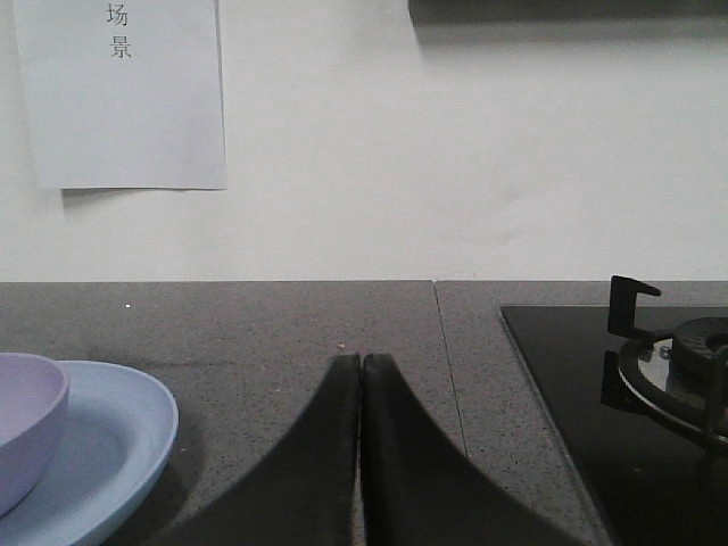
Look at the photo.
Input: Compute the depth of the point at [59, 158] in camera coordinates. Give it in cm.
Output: The depth is 65.2 cm.
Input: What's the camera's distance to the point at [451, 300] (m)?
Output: Maybe 0.606 m.
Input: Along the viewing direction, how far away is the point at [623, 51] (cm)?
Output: Maybe 61.5 cm.
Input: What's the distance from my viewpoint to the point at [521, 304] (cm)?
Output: 59.5 cm from the camera.
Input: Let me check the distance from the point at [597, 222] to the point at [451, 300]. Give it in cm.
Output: approx 20.7 cm
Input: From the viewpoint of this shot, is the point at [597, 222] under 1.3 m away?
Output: yes
